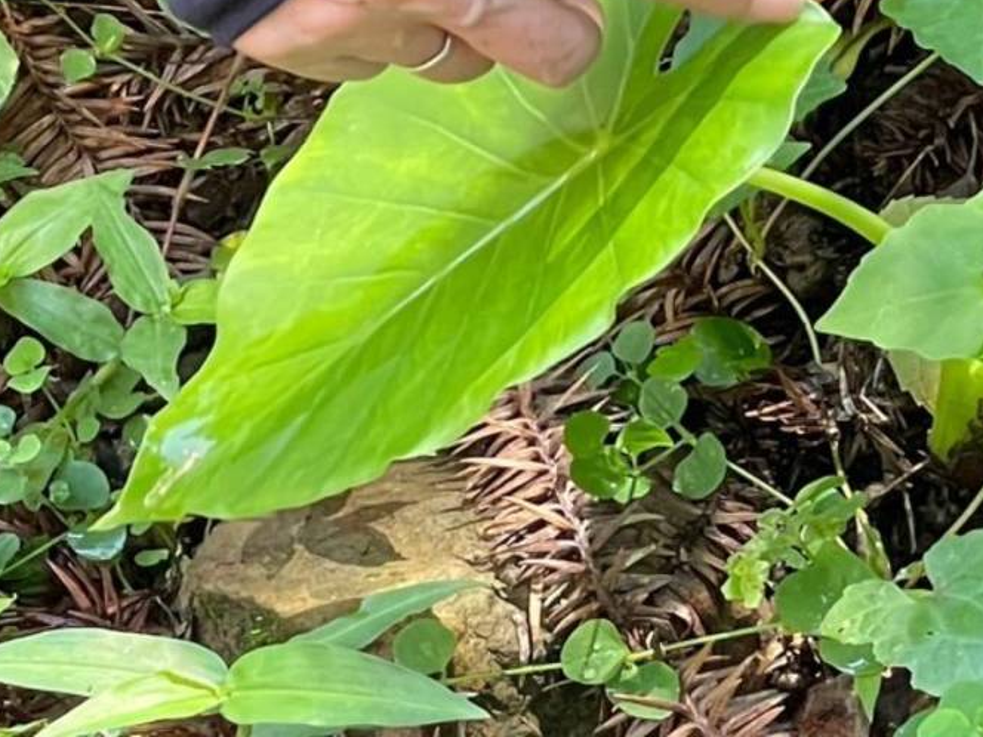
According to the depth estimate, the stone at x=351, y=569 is 67.3 cm from the camera.
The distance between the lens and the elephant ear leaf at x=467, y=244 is 62.2 cm.
